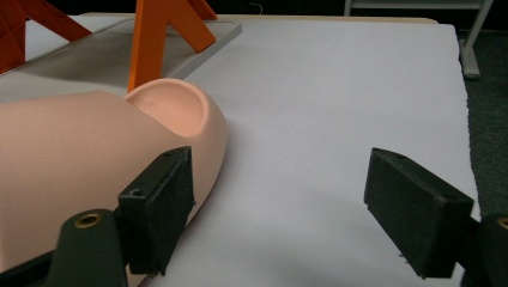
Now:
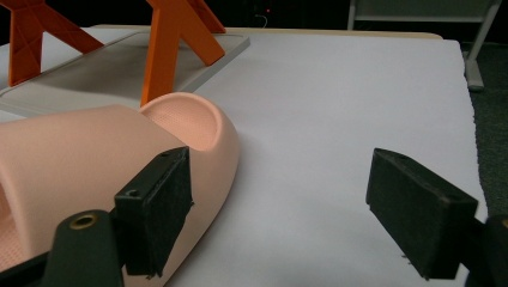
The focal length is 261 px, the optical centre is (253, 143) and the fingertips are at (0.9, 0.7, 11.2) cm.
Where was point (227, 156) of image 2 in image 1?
[213, 143]
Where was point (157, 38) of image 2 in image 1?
[143, 25]
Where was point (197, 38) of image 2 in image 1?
[186, 25]
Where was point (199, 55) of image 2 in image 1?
[188, 42]
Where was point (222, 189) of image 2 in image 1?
[209, 177]
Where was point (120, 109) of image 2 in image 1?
[102, 95]
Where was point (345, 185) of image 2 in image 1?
[338, 175]
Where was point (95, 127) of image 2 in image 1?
[73, 112]
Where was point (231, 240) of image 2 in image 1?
[222, 229]
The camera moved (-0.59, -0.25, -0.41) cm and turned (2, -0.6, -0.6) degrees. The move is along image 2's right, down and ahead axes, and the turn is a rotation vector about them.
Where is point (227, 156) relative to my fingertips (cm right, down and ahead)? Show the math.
Match in image 1: (213, 143)
Lens distortion: small
With the camera's turn undone = (213, 143) rotated by (-2, 0.6, 0.6) degrees = (216, 152)
Disparity in x = 216 − 227 = -11 px
Pixels from centre = 216 − 253 = -37 px
Depth = (focal length × move right − pixels from centre × move ahead) ÷ disparity = (261 × (-0.59) − (-37) × (-0.41)) ÷ (-11) = (-153.99 − 15.17) ÷ (-11) = -169.16 ÷ (-11) = 15.4 cm
Right of the camera = (x − centre x) × depth ÷ focal length = (227 − 253) × 15.4 ÷ 261 = -1.5 cm
Down from the camera = (y − centre y) × depth ÷ focal length = (156 − 143) × 15.4 ÷ 261 = 0.8 cm
Offset = (right, down, depth) − fingertips = (-1.5, 0.8, 15.4) − (0.9, 0.7, 11.2) = (-2.4, 0.1, 4.2) cm
Would the fingertips close on that exact spot? no
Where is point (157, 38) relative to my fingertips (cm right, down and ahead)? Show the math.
Match in image 1: (143, 25)
Lens distortion: small
With the camera's turn undone = (143, 25) rotated by (-2, 0.6, 0.6) degrees = (149, 35)
Disparity in x = 149 − 157 = -8 px, too small to triangulate
Depth by eye ≈ 23.1 cm
Right of the camera = (x − centre x) × depth ÷ focal length = (157 − 253) × 23.1 ÷ 261 = -8.5 cm
Down from the camera = (y − centre y) × depth ÷ focal length = (38 − 143) × 23.1 ÷ 261 = -9.3 cm
Offset = (right, down, depth) − fingertips = (-8.5, -9.3, 23.1) − (0.9, 0.7, 11.2) = (-9.4, -10.0, 11.9) cm
Would the fingertips close on that exact spot? no
